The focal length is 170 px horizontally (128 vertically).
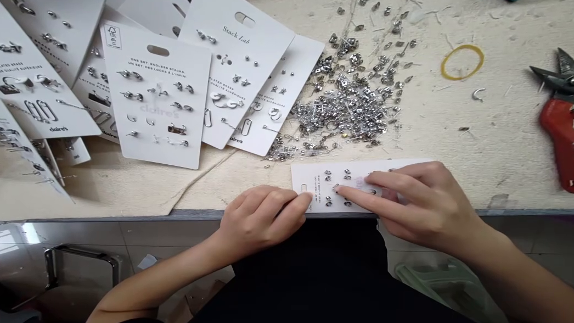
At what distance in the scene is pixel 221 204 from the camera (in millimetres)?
188

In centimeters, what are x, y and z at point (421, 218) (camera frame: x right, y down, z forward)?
(9.8, 5.6, 12.8)

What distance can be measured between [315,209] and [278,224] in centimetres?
6.0

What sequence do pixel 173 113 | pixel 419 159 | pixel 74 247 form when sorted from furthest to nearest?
1. pixel 74 247
2. pixel 419 159
3. pixel 173 113

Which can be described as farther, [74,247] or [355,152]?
[74,247]

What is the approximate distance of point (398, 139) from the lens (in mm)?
176

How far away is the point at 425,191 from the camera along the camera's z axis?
0.417ft

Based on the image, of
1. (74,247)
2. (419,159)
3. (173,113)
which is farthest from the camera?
(74,247)

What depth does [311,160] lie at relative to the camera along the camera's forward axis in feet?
0.589

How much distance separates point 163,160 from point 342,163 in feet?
0.589

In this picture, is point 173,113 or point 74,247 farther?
point 74,247

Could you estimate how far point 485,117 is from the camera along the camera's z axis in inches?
6.73

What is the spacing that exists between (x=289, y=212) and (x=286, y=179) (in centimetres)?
5.4

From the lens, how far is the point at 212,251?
0.572 ft

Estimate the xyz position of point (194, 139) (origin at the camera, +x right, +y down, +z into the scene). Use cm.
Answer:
(-8.8, -2.6, 16.2)

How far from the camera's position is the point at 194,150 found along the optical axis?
6.56 inches

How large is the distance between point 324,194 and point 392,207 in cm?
6.5

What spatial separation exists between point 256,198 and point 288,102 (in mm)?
116

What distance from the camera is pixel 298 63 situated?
157 mm

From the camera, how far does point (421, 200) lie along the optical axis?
12.7 centimetres

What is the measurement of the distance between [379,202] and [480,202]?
13.2 centimetres

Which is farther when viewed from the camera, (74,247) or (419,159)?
(74,247)

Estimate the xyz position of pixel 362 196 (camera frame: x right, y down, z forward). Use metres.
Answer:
(0.063, 0.039, 0.146)
